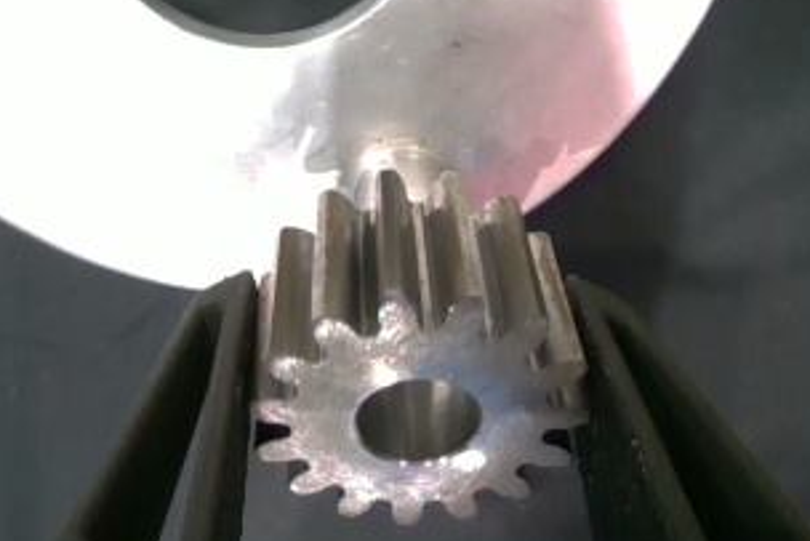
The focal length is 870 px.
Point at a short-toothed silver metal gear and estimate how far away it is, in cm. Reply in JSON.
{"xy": [419, 347], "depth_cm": 10.1}
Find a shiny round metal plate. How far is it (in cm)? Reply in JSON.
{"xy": [147, 131], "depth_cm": 13.5}
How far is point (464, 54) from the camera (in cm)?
13.1
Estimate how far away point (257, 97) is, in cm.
13.3
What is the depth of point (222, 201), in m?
0.142
